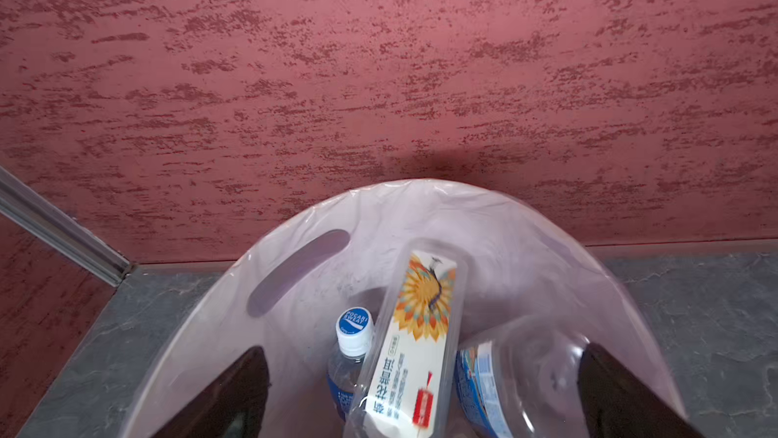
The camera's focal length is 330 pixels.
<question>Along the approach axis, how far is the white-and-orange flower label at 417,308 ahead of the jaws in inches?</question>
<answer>4.6 in</answer>
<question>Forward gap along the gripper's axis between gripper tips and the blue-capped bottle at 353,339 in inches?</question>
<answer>4.6 in</answer>
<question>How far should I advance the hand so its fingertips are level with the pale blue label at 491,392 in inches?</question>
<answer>2.7 in</answer>
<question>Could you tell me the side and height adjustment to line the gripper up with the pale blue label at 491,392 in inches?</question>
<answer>right: 1.9 in, down: 4.9 in</answer>
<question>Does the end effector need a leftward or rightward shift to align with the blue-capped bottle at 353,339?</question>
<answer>left</answer>
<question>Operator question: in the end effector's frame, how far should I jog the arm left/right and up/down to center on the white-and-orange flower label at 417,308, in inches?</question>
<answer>right: 0.1 in, down: 4.2 in</answer>
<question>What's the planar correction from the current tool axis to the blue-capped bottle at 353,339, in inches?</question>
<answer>left: 1.9 in, down: 5.4 in</answer>
